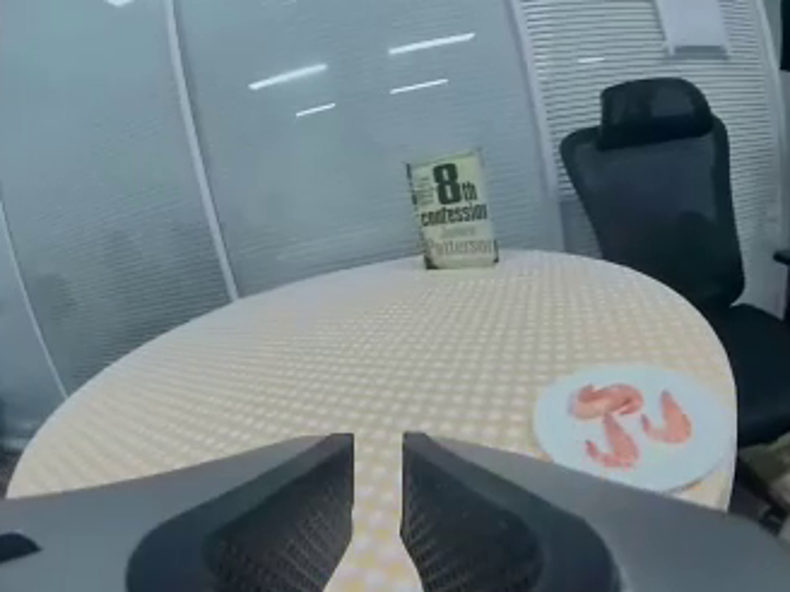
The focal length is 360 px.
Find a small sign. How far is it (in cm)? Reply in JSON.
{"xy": [449, 215], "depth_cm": 78.5}
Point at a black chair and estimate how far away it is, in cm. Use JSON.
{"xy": [663, 186], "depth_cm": 83.5}
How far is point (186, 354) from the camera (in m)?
0.626
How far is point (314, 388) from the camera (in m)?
0.424
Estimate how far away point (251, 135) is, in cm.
109.5
